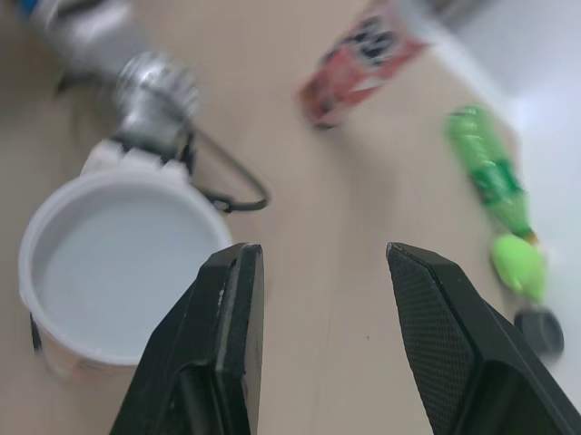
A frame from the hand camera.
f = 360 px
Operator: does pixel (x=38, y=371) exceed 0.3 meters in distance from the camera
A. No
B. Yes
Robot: A.
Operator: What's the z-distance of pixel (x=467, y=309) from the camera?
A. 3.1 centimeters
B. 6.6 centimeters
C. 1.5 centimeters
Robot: B.
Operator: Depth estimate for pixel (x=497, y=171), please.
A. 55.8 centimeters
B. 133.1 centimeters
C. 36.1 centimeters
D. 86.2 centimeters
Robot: A.
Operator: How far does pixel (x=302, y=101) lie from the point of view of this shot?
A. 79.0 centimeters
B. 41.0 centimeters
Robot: B.
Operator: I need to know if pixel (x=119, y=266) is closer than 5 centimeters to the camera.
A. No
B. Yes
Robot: A.
